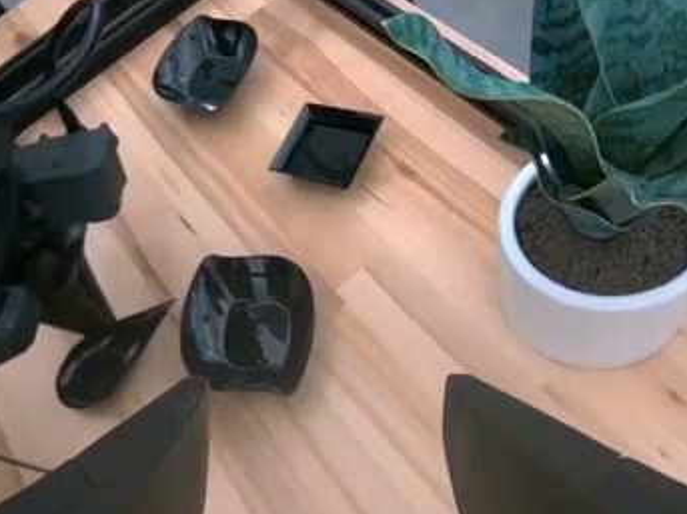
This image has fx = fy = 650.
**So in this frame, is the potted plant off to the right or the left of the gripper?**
right

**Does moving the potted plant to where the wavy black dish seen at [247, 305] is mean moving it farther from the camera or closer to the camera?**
farther

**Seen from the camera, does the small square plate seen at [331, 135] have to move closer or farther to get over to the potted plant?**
closer

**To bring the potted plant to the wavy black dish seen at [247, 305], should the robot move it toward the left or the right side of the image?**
left

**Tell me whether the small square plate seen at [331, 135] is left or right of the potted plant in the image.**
left

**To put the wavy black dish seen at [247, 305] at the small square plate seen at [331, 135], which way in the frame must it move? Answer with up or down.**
up

